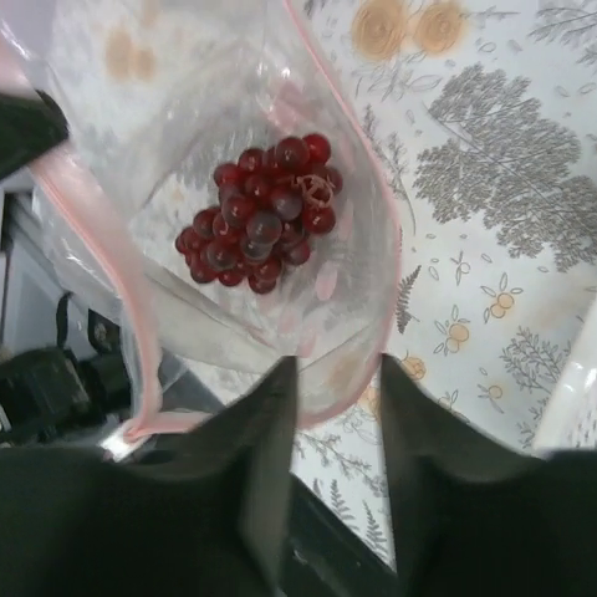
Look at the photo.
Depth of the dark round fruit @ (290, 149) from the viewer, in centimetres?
28.8 cm.

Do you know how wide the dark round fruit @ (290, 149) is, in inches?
0.8 in.

